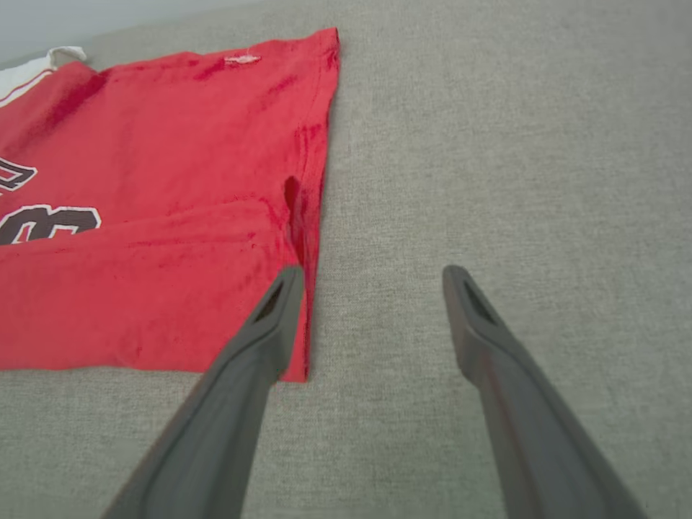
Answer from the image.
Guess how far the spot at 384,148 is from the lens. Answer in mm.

213 mm

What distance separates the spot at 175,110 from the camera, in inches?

10.5 in

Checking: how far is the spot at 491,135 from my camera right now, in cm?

20.4 cm

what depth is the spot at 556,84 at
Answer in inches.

8.4 in

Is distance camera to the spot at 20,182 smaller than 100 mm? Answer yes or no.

no

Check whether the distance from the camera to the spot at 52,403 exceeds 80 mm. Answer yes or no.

yes

